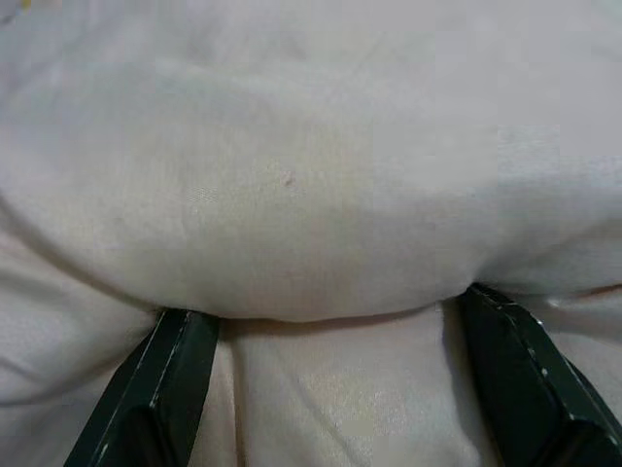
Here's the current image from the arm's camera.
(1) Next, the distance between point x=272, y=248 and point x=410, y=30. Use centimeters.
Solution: 6.2 cm.
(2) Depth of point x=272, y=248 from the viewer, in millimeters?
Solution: 73 mm.
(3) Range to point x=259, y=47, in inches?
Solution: 3.6 in.
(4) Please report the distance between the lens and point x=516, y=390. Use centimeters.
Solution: 7.9 cm.
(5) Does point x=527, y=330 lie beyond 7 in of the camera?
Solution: No.
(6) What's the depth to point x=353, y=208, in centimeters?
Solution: 7.1 cm.
